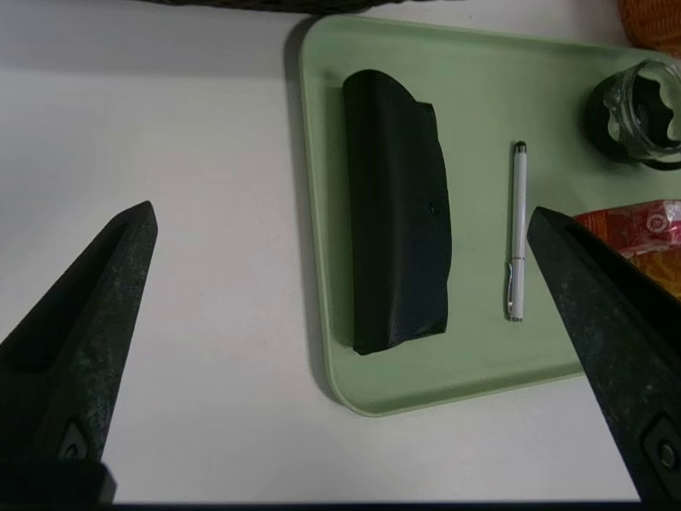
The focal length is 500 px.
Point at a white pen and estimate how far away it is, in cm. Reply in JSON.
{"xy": [515, 293], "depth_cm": 36.8}
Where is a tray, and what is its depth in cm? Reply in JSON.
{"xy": [505, 85], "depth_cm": 39.7}
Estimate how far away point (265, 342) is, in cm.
30.9
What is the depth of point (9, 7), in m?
0.284
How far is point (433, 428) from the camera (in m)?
0.340
